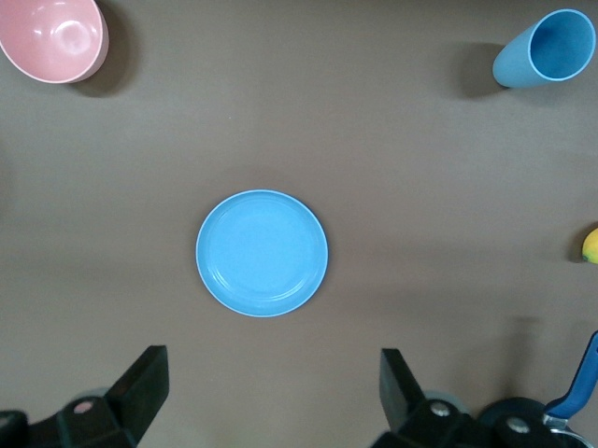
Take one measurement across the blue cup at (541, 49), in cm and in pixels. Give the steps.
Actual span ~ 8.0 cm
Opposite edges: (528, 29), (564, 81)
Span in pixels = sqrt((564 - 528)**2 + (81 - 29)**2) = 63 px
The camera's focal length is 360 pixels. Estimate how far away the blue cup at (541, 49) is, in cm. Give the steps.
Depth = focal length * actual span / span in pixels = 360 * 8.0 / 63 = 45.7 cm
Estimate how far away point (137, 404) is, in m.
0.121
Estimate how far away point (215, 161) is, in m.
0.541
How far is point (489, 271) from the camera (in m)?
0.575
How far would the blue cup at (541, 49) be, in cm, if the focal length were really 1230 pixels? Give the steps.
Depth = focal length * actual span / span in pixels = 1230 * 8.0 / 63 = 156.2 cm
